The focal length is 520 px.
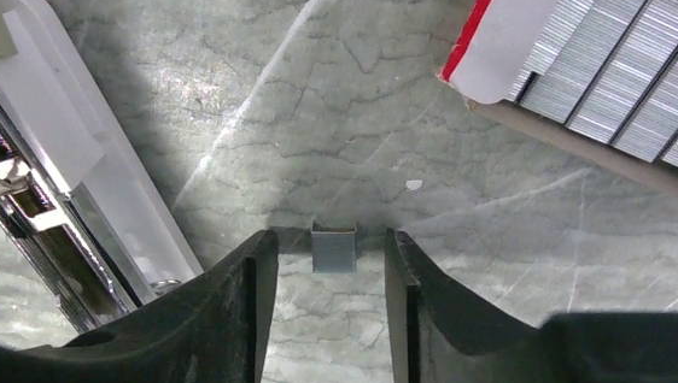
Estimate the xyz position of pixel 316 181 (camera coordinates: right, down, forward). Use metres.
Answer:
(-0.006, -0.003, 0.142)

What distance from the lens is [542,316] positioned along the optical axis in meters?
0.166

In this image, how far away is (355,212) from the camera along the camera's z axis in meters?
0.147

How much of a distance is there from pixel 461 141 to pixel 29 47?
0.332 feet

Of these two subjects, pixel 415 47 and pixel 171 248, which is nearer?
pixel 415 47

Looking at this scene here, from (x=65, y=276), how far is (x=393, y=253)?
7.8 cm

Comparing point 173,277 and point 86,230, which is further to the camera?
point 173,277

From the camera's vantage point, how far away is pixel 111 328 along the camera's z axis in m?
0.081

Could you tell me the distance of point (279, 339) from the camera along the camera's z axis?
0.573ft

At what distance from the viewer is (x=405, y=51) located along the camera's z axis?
0.403 feet

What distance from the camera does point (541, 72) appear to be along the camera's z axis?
0.367ft

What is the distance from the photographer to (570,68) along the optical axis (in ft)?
0.382

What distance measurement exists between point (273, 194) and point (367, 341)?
63 millimetres

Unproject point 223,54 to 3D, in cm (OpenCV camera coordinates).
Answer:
(-2.8, -3.3, 12.5)

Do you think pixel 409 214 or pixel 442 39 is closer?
pixel 442 39

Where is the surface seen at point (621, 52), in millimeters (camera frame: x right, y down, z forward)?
(63, -31, 114)

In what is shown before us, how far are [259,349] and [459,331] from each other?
0.068 m

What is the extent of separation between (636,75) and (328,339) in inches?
4.66

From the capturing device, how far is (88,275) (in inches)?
5.02

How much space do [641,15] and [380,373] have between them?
134mm

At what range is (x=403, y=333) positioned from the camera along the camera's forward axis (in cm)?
9.8
